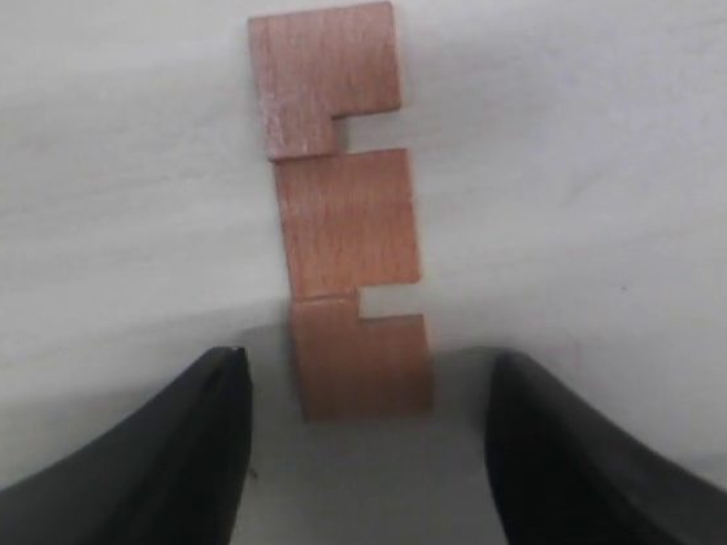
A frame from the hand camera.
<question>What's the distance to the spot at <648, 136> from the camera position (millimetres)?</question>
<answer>114 millimetres</answer>
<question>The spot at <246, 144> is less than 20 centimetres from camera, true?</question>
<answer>Yes</answer>
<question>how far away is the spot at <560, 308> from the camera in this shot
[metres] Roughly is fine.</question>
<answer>0.12 metres</answer>
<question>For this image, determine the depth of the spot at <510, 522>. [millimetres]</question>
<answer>107 millimetres</answer>
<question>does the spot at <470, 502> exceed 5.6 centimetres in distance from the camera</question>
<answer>Yes</answer>
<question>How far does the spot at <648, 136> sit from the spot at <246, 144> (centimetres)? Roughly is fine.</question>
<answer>7 centimetres</answer>
